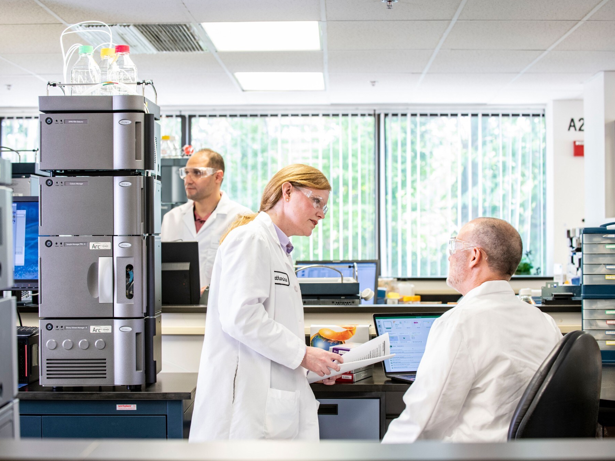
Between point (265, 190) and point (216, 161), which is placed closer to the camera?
point (265, 190)

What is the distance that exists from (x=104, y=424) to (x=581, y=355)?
144 cm

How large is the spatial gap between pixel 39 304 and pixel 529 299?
6.58 feet

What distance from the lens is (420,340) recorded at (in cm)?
202

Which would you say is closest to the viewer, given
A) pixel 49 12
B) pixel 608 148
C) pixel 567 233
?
pixel 49 12

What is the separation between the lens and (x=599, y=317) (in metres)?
2.34

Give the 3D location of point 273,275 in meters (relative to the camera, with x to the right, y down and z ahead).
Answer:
(-0.10, 0.14, 1.64)

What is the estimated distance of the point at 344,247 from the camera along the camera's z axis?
5.63 meters

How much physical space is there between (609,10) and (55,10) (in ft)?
10.5

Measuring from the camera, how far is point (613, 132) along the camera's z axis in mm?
4390

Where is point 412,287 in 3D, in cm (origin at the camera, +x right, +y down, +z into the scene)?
(80, 44, 422)

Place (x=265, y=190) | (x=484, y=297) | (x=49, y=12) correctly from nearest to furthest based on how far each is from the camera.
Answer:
(x=484, y=297) < (x=265, y=190) < (x=49, y=12)

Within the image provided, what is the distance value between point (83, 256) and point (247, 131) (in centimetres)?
406

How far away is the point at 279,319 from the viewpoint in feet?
5.48

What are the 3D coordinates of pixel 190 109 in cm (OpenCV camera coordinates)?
(-121, -125, 564)

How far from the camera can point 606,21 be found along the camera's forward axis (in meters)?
3.36

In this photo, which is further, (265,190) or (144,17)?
(144,17)

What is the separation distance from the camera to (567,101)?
17.6 ft

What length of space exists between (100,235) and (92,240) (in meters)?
0.03

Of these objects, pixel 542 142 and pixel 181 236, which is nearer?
pixel 181 236

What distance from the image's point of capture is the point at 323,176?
180 cm

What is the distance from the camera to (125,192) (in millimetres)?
1716

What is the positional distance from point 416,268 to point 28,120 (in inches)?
171
